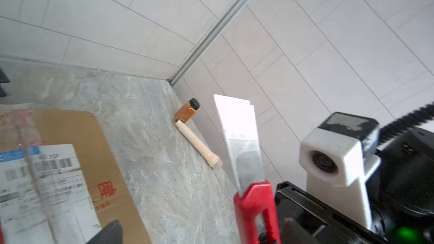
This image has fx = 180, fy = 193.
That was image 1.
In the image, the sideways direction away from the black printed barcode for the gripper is right.
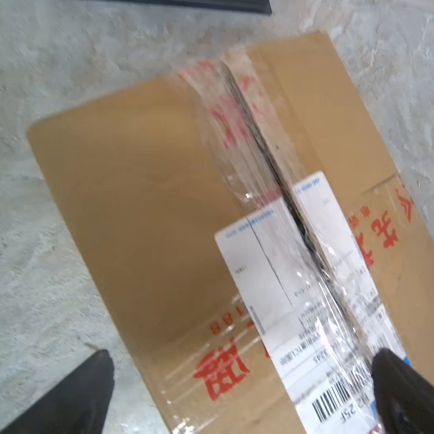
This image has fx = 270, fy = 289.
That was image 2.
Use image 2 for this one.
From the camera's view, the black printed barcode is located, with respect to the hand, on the right.
